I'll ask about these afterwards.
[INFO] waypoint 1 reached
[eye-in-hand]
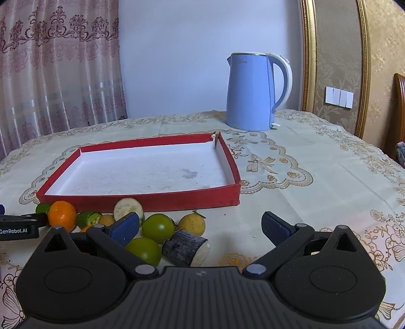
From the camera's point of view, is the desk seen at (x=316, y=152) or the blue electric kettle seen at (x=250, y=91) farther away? the blue electric kettle
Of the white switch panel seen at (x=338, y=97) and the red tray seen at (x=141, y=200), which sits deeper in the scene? the white switch panel
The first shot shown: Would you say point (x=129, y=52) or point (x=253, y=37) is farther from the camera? point (x=129, y=52)
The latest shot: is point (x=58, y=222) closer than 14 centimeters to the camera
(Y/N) N
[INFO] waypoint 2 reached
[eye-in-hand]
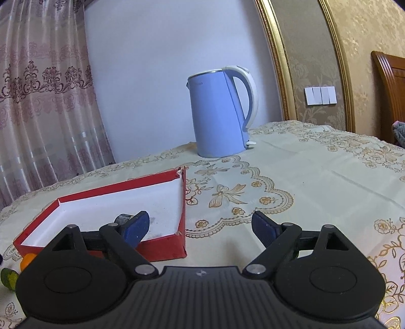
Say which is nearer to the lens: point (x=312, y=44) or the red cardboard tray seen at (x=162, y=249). the red cardboard tray seen at (x=162, y=249)
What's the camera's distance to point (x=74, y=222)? about 29.8 centimeters
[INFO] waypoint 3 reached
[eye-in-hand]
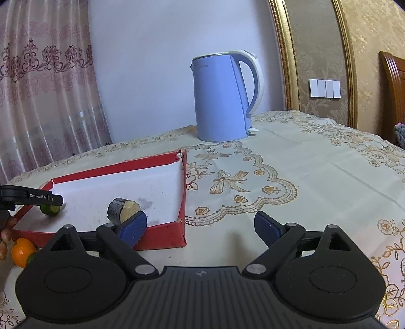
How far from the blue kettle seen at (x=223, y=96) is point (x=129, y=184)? about 30.0 centimeters
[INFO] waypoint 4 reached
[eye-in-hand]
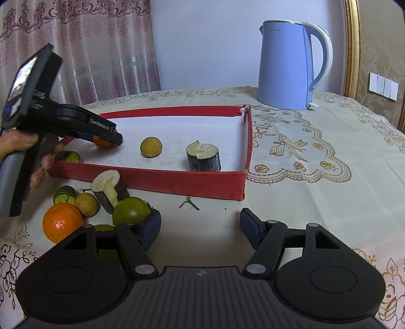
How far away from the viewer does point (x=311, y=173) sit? about 20.9 centimeters
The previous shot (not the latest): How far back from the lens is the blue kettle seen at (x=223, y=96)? about 44.1 centimeters
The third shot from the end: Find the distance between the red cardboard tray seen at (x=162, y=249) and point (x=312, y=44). about 104.2 centimeters
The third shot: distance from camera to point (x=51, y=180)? about 33.4 centimeters
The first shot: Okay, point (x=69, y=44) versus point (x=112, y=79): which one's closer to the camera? point (x=69, y=44)
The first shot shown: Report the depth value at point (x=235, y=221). about 22.7 centimeters
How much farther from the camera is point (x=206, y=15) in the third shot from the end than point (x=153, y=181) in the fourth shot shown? 65.2 centimeters
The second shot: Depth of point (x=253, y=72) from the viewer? about 91.8 centimeters
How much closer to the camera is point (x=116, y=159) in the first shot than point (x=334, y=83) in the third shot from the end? 32.7 centimeters
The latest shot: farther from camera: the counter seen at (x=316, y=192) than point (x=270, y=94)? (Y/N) N
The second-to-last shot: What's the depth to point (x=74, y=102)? about 104.5 centimeters
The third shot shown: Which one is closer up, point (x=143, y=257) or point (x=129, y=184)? point (x=143, y=257)
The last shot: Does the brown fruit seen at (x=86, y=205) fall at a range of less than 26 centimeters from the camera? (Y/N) Y
